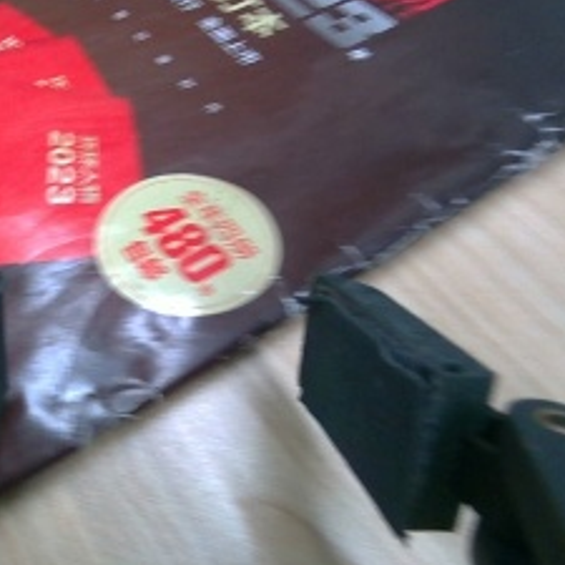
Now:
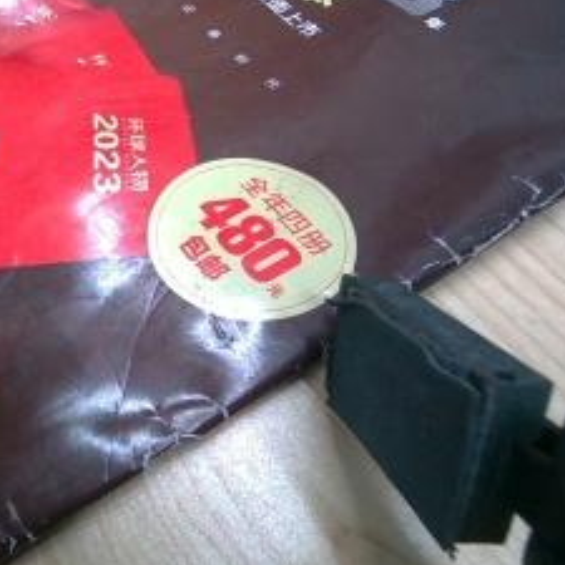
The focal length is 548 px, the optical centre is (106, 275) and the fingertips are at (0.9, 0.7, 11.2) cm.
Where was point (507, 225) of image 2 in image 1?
[411, 237]
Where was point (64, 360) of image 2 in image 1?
[14, 348]
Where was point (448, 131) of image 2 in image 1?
[364, 153]
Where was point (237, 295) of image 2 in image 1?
[172, 293]
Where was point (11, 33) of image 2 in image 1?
out of view
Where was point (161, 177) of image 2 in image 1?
[111, 189]
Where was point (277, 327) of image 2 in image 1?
[206, 322]
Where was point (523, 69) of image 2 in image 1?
[432, 99]
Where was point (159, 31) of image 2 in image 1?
[113, 57]
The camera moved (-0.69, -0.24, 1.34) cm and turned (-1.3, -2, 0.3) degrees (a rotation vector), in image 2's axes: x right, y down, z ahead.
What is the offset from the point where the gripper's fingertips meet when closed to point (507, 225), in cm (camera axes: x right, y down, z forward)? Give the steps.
Match in image 1: (411, 237)
Lens distortion: small
Corrected for the turn = (411, 237) rotated by (1.3, 2, -0.3) degrees = (437, 222)
Parallax in x = 437 - 507 = -70 px
Pixels from centre = 437 - 106 = 331 px
Depth = (focal length × move right - pixels from centre × move ahead) / parallax = (548 × (-0.69) - 331 × 1.34) / (-70) = (-378.12 - 443.54) / (-70) = -821.66 / (-70) = 11.7 cm
Right of the camera = (x - centre x) × depth / focal length = (507 - 106) × 11.7 / 548 = 8.6 cm
Down from the camera = (y - centre y) × depth / focal length = (225 - 275) × 11.7 / 548 = -1.1 cm
From the fingertips = (right, down, depth) - fingertips = (8.6, -1.1, 11.7) - (0.9, 0.7, 11.2) = (7.7, -1.8, 0.5) cm
If I closed now, would that point be between the fingertips? no
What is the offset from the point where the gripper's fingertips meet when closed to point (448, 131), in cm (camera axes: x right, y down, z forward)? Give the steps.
Match in image 1: (364, 153)
Lens distortion: small
Corrected for the turn = (364, 153) rotated by (1.3, 2, -0.3) degrees = (389, 136)
Parallax in x = 389 - 448 = -59 px
Pixels from centre = 389 - 106 = 283 px
Depth = (focal length × move right - pixels from centre × move ahead) / parallax = (548 × (-0.69) - 283 × 1.34) / (-59) = (-378.12 - 379.22) / (-59) = -757.34 / (-59) = 12.8 cm
Right of the camera = (x - centre x) × depth / focal length = (448 - 106) × 12.8 / 548 = 8.0 cm
Down from the camera = (y - centre y) × depth / focal length = (131 - 275) × 12.8 / 548 = -3.4 cm
From the fingertips = (right, down, depth) - fingertips = (8.0, -3.4, 12.8) - (0.9, 0.7, 11.2) = (7.1, -4.1, 1.6) cm
If I closed now, would that point be between the fingertips? no
